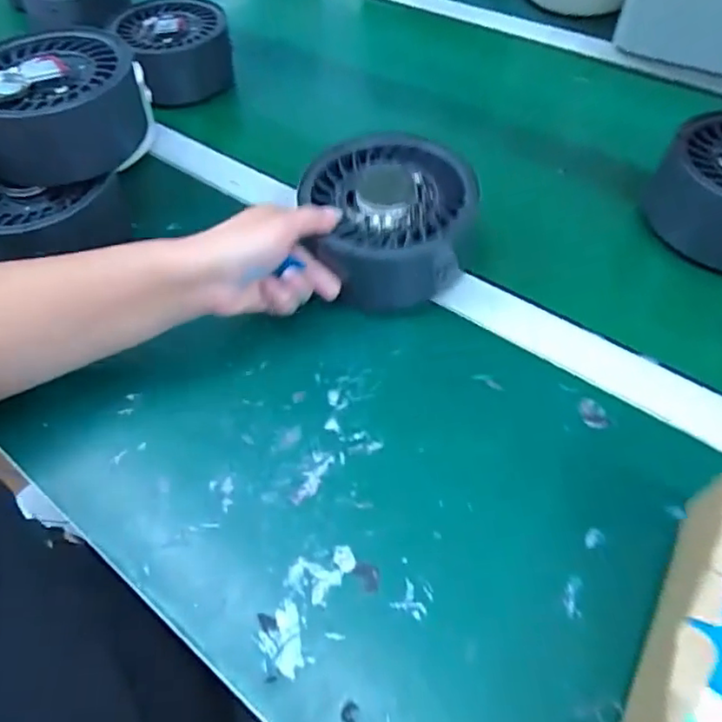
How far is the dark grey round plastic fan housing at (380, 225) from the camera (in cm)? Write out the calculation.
Endpoints: (297, 197), (479, 197)
True span: about 14.8 cm
Span in pixels = 479 - 297 = 182 px
Focal length: about 590 px
Depth = focal length * true span / span in pixels = 590 * 14.8 / 182 = 48.0 cm
